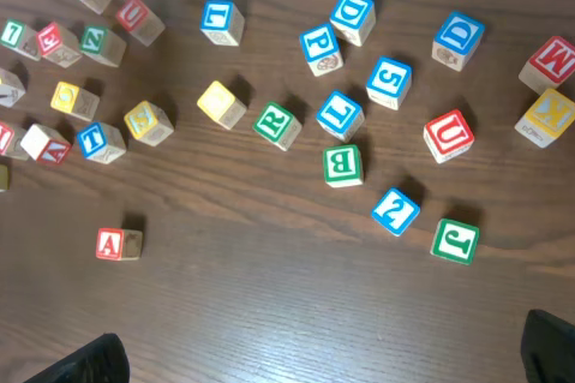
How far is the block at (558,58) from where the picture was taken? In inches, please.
11.8 inches
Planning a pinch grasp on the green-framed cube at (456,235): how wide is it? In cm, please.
3.1 centimetres
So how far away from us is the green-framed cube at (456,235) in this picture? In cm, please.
30.6 centimetres
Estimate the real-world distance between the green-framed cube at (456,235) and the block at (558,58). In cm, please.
15.8 centimetres
